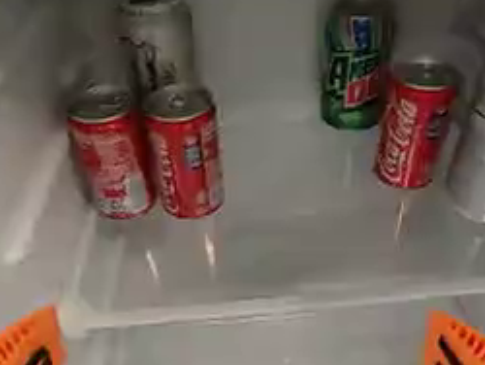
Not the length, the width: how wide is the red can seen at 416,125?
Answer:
Maybe 53 mm.
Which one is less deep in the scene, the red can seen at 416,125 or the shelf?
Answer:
The red can is closer.
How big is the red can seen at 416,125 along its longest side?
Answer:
Around 113 mm, longest side.
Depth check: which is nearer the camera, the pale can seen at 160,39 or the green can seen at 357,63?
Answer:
The pale can sits closer.
